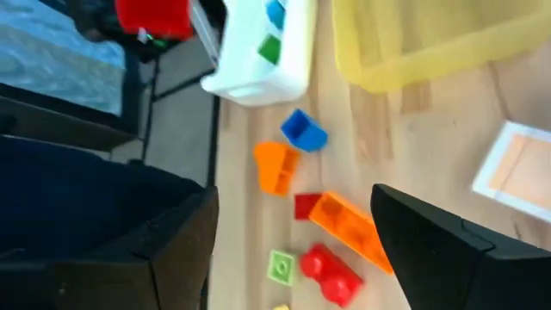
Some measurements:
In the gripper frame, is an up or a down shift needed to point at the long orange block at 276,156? down
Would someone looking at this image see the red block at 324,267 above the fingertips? No.
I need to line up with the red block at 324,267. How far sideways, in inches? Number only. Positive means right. +1.6
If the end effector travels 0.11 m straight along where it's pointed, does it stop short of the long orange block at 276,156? Yes.
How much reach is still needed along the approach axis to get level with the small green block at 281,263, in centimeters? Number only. 16.4
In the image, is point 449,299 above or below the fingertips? Below.
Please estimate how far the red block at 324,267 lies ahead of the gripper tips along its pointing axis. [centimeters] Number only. 13.2
